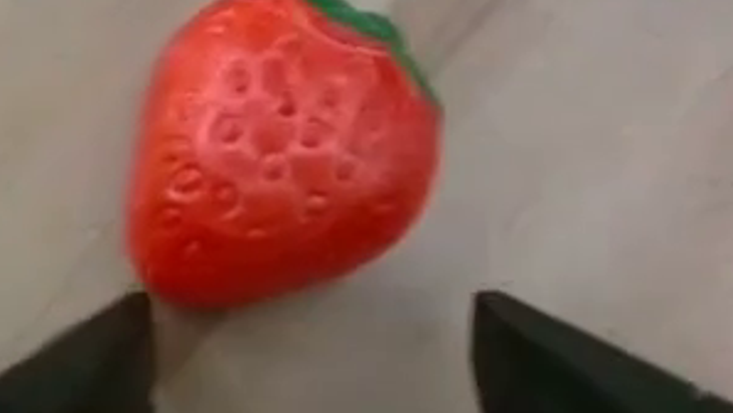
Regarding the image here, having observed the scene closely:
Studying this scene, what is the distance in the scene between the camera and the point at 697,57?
13.5 cm

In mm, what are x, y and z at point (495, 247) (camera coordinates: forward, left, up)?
(123, -19, -6)

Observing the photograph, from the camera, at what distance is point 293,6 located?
0.322ft

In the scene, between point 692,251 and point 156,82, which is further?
point 692,251

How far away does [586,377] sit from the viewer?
0.083 metres

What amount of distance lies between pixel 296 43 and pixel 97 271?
0.042 m

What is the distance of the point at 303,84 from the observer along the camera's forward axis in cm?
9.6

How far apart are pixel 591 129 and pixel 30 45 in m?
0.085

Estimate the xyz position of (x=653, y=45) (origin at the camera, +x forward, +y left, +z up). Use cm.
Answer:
(13.3, -4.4, 2.6)

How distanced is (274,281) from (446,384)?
34mm

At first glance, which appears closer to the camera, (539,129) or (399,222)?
(399,222)

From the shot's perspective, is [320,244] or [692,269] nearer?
[320,244]

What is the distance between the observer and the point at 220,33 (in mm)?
98

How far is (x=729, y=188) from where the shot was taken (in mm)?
134

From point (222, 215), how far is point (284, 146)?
0.036ft

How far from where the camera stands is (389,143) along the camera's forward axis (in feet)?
0.322

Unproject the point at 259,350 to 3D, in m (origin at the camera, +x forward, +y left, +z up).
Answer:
(0.112, 0.015, -0.020)

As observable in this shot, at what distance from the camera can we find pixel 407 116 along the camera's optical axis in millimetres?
99

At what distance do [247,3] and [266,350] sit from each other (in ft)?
0.157

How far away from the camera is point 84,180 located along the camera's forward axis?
0.351 ft
